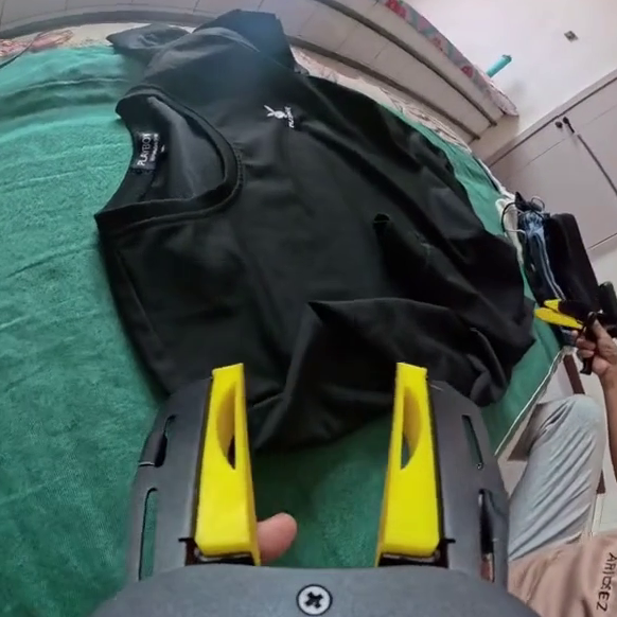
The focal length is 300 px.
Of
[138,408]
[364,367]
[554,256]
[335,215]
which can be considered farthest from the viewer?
[554,256]

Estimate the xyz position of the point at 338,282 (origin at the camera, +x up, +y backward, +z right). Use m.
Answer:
(0.028, -0.321, 0.032)

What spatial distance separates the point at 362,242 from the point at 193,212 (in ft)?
0.679

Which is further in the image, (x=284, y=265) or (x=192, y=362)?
(x=284, y=265)

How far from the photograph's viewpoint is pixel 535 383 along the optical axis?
19.97 inches

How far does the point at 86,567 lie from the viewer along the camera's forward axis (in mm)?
110

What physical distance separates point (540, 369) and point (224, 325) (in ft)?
2.224

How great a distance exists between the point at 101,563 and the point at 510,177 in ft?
10.375

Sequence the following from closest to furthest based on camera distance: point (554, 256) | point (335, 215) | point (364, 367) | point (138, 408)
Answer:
1. point (138, 408)
2. point (364, 367)
3. point (335, 215)
4. point (554, 256)

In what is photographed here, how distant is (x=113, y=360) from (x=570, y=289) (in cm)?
109.4

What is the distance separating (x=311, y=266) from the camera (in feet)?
1.015

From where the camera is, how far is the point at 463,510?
57 millimetres

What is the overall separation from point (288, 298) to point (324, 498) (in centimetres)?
17.9

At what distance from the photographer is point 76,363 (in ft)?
0.576

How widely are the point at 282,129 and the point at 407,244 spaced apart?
25.4cm

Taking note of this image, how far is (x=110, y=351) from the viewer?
7.56 inches

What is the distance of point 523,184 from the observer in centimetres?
215.5

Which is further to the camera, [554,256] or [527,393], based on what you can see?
[554,256]

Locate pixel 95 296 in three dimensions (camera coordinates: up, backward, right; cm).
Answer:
(1.7, -20.5, -16.7)

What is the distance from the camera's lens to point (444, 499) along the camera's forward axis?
0.199 ft

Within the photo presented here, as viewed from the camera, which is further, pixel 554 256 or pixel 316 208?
pixel 554 256

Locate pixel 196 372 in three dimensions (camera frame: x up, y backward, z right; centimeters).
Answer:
(-4.3, -20.3, -8.1)

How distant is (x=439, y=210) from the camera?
536mm
